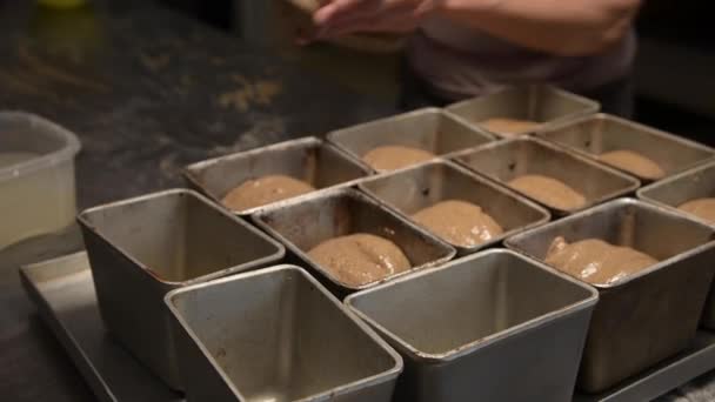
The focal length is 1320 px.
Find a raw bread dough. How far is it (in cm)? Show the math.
Pixel: (596, 260)
Edges: (547, 255), (655, 263)
Size in the image = sqrt((655 - 547)^2 + (263 - 255)^2) = 108 px
Physical size: about 10.3 cm
Depth = focal length * physical size / size in the image = 1320 * 10.3 / 108 = 125.9 cm
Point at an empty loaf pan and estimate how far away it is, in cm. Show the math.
Pixel: (162, 262)
Edges: (101, 314), (224, 210)
Size in the image = sqrt((224 - 101)^2 + (314 - 210)^2) = 161 px
Physical size: about 15.3 cm
Depth = focal length * physical size / size in the image = 1320 * 15.3 / 161 = 125.4 cm
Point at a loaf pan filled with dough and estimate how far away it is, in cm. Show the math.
Pixel: (351, 240)
Edges: (252, 216), (449, 259)
Size in the image = sqrt((449 - 252)^2 + (259 - 216)^2) = 202 px
Physical size: about 19.7 cm
Depth = focal length * physical size / size in the image = 1320 * 19.7 / 202 = 128.7 cm
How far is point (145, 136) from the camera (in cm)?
175.5
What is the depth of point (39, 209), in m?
1.429
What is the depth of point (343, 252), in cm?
127.1
